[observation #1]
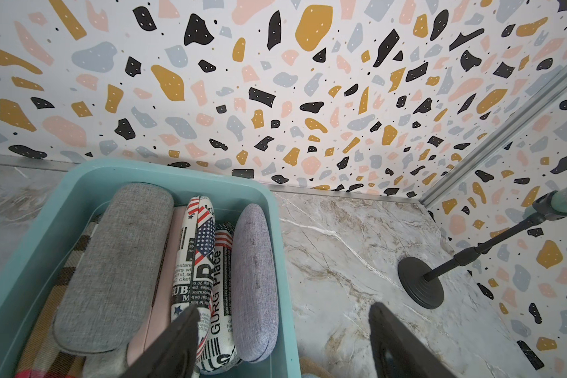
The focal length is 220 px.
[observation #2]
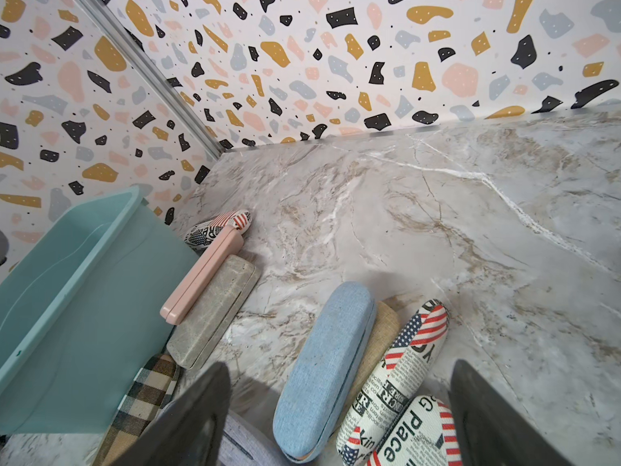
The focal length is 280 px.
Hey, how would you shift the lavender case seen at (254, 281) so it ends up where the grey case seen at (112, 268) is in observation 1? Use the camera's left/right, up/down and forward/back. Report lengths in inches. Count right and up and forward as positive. [-4.6, 0.8, -1.0]
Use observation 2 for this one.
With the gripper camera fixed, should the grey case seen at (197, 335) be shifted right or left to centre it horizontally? right
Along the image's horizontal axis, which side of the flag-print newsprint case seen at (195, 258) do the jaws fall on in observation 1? right
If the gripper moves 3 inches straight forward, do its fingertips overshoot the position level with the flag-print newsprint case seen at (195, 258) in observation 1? No
